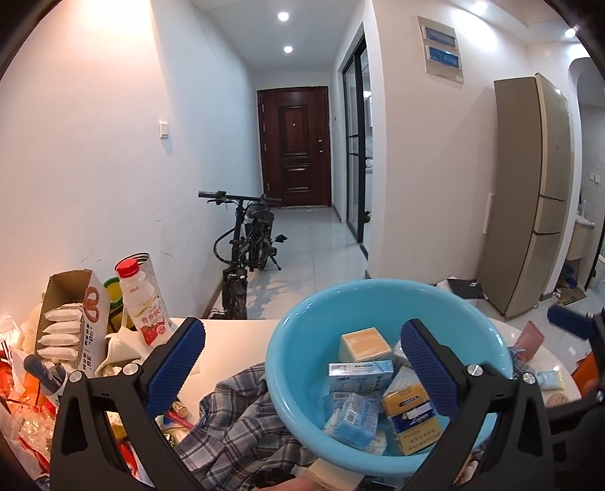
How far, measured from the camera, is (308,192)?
12.786ft

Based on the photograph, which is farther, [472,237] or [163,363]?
[472,237]

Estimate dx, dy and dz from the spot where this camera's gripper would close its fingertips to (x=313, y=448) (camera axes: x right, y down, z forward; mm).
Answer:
(10, 121, 5)

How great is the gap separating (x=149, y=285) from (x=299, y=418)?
12.53 inches

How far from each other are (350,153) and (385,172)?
4.873 feet

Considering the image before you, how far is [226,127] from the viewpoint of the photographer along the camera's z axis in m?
1.949

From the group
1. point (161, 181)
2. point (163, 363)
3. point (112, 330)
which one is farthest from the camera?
point (161, 181)

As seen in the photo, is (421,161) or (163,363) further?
(421,161)

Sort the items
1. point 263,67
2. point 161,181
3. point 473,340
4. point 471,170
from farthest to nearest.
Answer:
1. point 263,67
2. point 471,170
3. point 161,181
4. point 473,340

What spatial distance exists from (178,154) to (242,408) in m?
1.363

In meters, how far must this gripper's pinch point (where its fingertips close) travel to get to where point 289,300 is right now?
1.611

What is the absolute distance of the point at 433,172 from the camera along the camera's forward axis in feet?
4.163

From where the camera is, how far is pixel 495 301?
131.2 cm

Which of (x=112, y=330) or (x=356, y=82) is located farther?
(x=356, y=82)

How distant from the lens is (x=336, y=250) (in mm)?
2477

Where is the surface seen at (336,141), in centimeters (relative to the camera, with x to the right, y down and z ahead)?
(53.5, -169.7, 322.5)

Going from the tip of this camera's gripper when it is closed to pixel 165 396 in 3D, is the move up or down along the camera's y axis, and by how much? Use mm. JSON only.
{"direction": "down", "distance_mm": 22}

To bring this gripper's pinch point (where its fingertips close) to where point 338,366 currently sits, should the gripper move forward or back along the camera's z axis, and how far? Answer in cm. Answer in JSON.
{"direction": "forward", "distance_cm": 15.2}

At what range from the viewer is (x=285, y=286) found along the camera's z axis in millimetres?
1884

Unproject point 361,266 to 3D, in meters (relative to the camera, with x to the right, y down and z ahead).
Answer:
(0.567, 0.128, 2.128)

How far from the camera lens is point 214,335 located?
1.382ft

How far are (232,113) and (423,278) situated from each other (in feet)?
7.977

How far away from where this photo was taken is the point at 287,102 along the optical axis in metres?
3.255

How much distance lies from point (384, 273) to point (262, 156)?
2981 millimetres

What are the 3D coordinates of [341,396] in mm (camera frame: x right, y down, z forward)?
(55, 195, 269)

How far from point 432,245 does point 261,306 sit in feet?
4.315

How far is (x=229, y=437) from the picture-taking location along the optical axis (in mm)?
200
